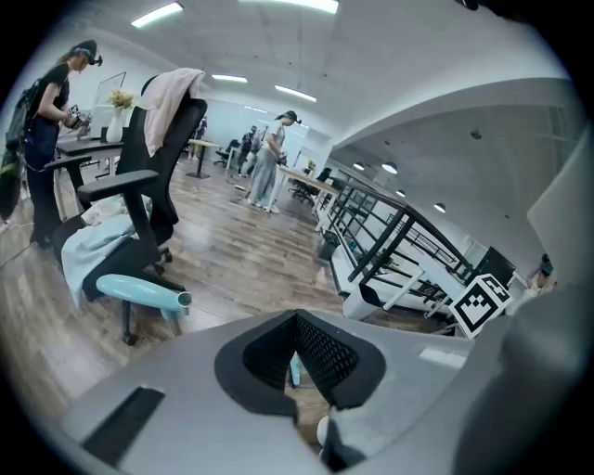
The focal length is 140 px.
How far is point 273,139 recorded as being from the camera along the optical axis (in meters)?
1.80

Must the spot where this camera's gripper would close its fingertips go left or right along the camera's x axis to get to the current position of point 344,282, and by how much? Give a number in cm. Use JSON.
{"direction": "right", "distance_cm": 49.9}

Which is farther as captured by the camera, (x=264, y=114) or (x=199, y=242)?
(x=264, y=114)

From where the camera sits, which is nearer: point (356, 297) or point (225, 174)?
point (356, 297)

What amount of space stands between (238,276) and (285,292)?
0.39 meters

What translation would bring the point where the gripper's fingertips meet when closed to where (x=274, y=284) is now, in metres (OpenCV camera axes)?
(-0.184, 0.309, 1.004)

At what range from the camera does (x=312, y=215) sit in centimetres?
321.6

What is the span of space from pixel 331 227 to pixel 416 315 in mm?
1947

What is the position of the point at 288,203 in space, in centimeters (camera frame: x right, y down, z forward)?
(-18.1, -87.3, 327.6)

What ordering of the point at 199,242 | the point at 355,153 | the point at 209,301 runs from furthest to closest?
1. the point at 355,153
2. the point at 199,242
3. the point at 209,301

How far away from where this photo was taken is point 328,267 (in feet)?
5.41

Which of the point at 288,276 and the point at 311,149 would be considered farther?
the point at 311,149

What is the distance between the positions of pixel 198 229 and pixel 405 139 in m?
5.22

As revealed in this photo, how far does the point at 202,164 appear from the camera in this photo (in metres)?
3.62

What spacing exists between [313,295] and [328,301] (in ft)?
0.49

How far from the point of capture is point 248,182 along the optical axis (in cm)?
361.0

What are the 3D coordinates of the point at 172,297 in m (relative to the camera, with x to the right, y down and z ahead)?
(-0.145, 0.067, 0.126)

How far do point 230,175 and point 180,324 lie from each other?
3.94 m

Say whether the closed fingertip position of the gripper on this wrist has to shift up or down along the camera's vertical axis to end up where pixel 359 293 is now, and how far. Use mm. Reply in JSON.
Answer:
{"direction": "down", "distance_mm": 371}

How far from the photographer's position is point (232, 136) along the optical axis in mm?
4264

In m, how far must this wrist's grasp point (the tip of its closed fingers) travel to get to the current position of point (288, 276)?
1.19

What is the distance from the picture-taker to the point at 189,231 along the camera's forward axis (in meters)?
1.18

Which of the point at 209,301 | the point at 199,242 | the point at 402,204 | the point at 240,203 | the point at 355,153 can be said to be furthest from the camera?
the point at 355,153

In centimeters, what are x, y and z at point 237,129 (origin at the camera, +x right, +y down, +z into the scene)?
(-215.1, -408.0, 415.1)

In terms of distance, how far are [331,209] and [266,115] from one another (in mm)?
4317

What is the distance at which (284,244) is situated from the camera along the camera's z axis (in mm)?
1686

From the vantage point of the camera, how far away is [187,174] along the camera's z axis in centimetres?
238.2
